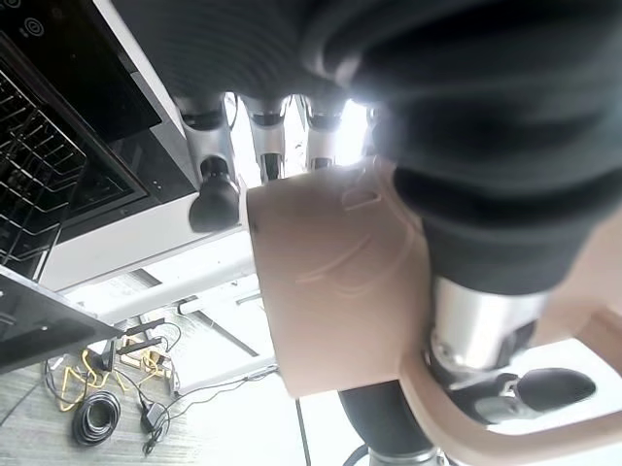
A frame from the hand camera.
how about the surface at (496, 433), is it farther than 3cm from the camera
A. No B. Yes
B. Yes
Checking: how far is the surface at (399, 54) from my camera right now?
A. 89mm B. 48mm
B. 48mm
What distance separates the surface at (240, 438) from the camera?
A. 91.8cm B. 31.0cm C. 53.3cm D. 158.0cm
D. 158.0cm
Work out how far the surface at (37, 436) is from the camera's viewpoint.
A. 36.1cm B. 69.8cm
B. 69.8cm
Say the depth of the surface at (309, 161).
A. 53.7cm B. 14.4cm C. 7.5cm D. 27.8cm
B. 14.4cm
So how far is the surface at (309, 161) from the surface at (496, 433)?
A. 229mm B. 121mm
B. 121mm
